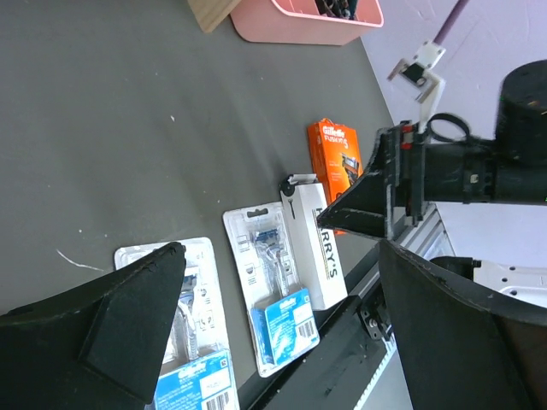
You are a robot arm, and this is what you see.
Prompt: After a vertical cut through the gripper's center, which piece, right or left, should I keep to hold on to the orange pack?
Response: right

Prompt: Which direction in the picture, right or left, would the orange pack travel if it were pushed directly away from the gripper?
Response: right

